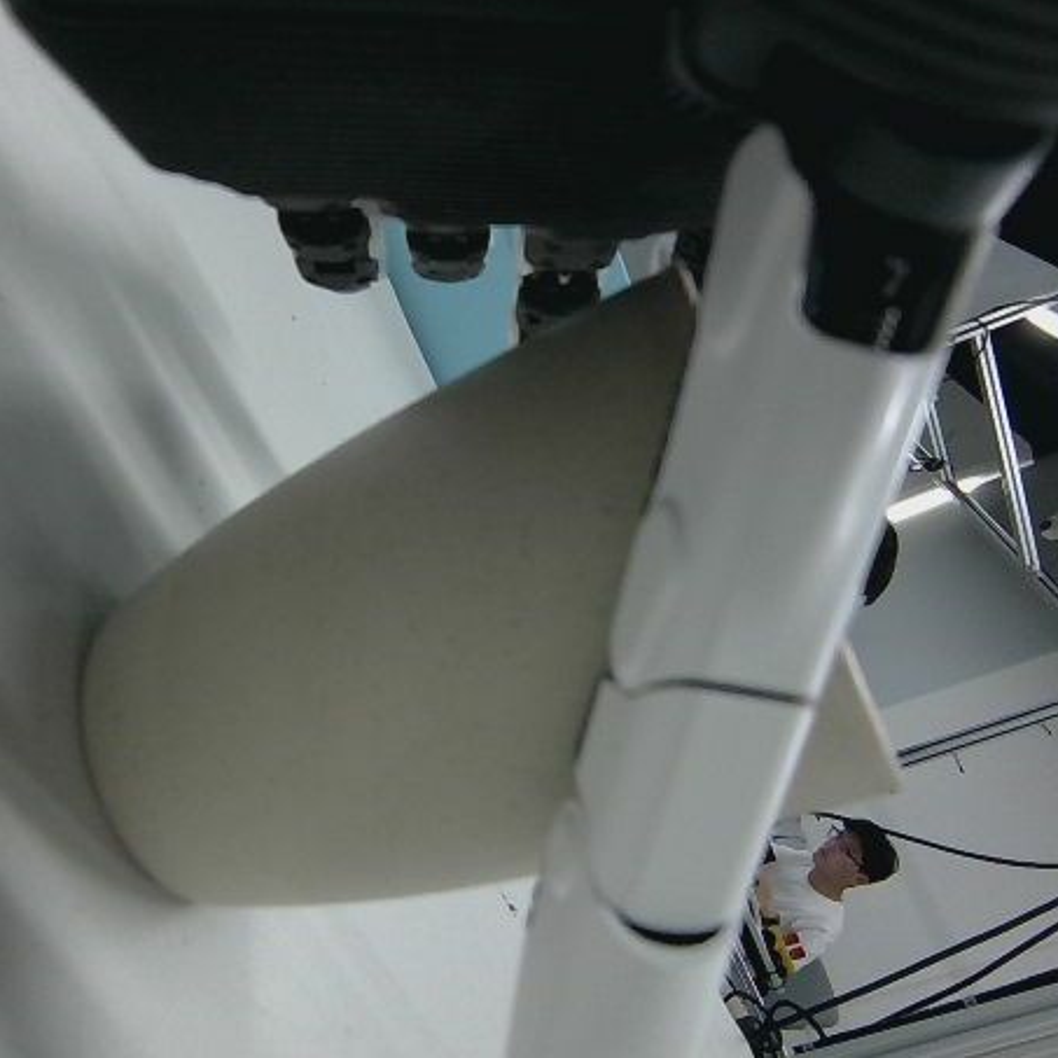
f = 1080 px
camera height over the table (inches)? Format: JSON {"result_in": 3.7}
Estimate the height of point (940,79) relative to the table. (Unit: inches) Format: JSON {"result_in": 4.9}
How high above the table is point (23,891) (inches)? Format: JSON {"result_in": 0.0}
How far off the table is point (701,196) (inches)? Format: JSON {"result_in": 4.3}
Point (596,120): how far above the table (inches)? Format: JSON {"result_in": 4.0}
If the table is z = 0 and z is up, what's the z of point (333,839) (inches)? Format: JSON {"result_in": 1.4}
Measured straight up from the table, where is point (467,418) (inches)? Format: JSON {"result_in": 3.0}
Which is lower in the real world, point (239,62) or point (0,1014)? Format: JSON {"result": "point (0,1014)"}
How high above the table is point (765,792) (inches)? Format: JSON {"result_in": 3.7}
